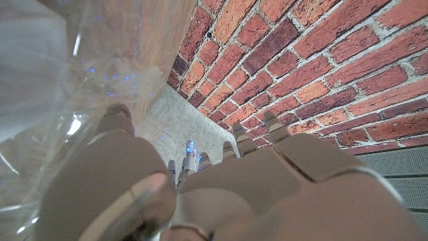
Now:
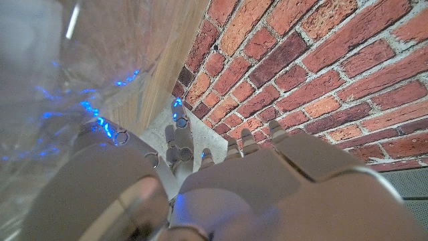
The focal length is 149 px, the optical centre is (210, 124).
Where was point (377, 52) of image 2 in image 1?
[363, 38]
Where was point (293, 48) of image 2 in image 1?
[285, 35]
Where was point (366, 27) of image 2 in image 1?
[353, 13]
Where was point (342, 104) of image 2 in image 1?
[331, 89]
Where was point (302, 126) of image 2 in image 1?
[293, 111]
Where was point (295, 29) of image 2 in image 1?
[286, 16]
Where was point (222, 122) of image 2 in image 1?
[217, 109]
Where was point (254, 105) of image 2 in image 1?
[248, 92]
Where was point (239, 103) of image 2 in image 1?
[233, 90]
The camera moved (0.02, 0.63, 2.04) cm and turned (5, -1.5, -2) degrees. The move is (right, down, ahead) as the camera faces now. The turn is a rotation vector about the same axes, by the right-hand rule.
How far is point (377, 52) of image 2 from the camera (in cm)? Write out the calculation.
Match in image 1: (363, 38)
Lens distortion: small, but non-square pixels can throw off triangulation
Depth ≈ 33.2 cm
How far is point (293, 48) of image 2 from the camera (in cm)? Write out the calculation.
Match in image 1: (285, 35)
Lens distortion: small, but non-square pixels can throw off triangulation
Depth ≈ 39.1 cm
